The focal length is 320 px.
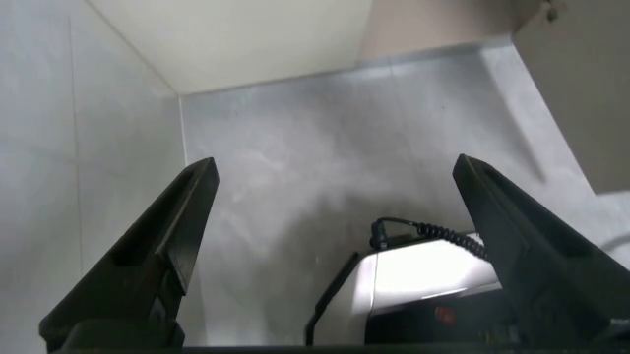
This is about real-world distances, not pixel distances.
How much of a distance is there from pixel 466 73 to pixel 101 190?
2.824ft

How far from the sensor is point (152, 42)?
1.648ft

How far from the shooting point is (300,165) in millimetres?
790

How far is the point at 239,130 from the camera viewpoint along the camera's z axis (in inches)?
31.32

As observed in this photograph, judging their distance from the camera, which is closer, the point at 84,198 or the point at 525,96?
the point at 84,198

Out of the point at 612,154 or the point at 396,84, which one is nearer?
the point at 612,154

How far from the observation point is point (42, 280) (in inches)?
12.81

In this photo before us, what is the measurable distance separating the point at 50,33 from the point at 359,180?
0.62 meters

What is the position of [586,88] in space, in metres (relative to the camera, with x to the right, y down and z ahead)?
(0.525, -0.175, 0.604)

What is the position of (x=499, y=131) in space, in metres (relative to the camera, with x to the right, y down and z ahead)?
(0.481, -0.127, 0.815)

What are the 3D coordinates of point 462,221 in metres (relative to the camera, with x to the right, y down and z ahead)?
(0.363, 0.100, 0.771)

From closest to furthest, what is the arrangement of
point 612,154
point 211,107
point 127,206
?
point 127,206, point 612,154, point 211,107

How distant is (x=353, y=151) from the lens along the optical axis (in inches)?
31.50

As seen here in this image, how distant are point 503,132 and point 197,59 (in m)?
0.74

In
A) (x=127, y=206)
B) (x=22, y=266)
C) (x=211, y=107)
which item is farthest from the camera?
(x=211, y=107)

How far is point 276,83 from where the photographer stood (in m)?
0.81

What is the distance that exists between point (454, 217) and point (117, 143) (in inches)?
28.32

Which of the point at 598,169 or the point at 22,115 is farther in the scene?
the point at 598,169

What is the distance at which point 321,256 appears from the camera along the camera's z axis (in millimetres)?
753

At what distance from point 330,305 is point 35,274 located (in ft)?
1.26

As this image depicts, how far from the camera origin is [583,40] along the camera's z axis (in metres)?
0.58

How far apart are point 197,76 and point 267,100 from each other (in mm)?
218

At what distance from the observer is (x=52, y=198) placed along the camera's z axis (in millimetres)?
354
